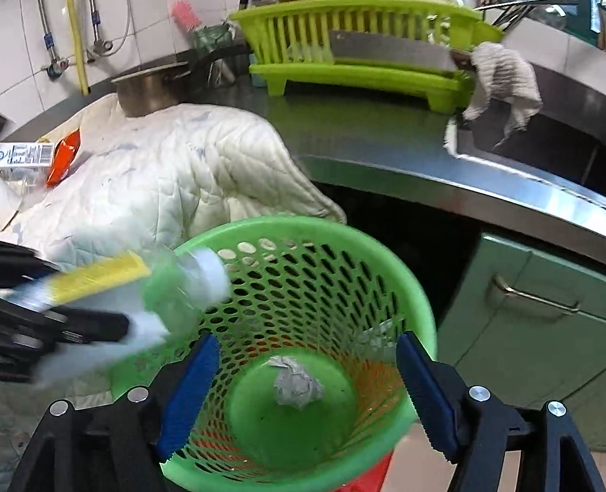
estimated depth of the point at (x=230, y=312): 35.9 cm
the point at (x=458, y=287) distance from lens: 31.5 cm
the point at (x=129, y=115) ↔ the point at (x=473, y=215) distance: 66.9 cm
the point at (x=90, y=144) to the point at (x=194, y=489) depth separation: 32.6 cm
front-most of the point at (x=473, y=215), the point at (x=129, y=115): the point at (x=473, y=215)
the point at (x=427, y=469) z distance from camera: 55.7 cm
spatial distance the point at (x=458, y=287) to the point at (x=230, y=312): 28.2 cm
